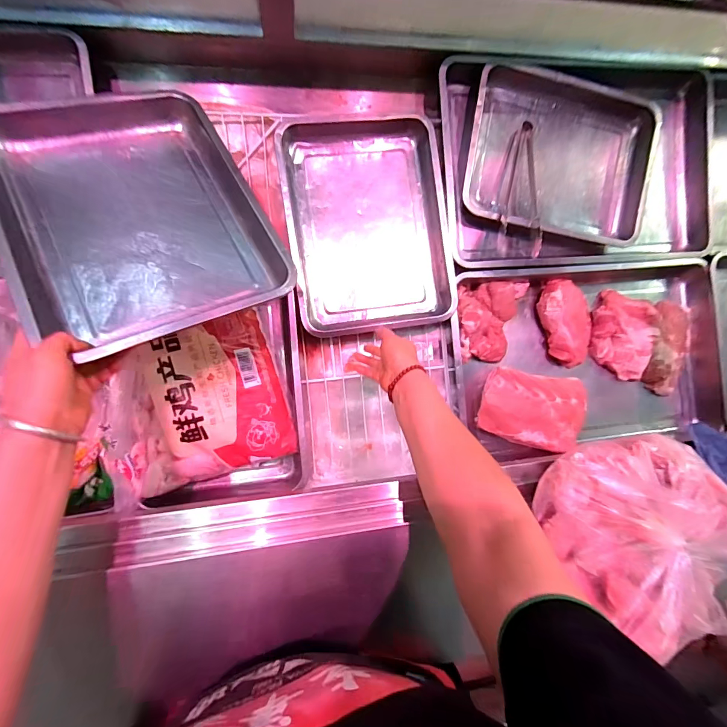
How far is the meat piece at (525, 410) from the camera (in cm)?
74.2
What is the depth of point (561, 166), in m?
0.708
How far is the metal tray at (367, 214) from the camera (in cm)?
68.9
